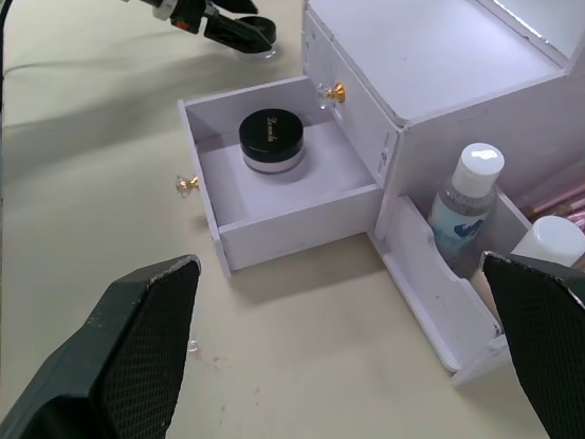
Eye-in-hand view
Q1. Estimate how far from the lens the spot at (406, 238) is.
A1. 10.9 inches.

Q2. What depth would a depth sensor at the camera report for the spot at (380, 226)?
A2. 11.7 inches.

Q3. Depth estimate for the spot at (7, 383), please.
A3. 10.3 inches.

Q4. From where this photo was taken, how far away is the spot at (361, 76)?
A4. 10.3 inches.

